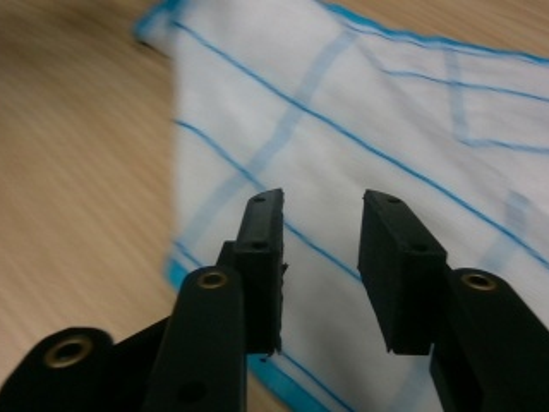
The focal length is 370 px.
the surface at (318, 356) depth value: 12.7 cm
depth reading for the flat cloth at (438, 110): 19.6 cm
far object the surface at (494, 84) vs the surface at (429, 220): the surface at (494, 84)
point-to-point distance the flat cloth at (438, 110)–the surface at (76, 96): 18.6 cm
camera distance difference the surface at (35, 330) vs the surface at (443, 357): 6.0 cm
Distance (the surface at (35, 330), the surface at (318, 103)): 15.6 cm
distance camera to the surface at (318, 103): 19.4 cm
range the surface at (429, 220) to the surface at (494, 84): 11.1 cm
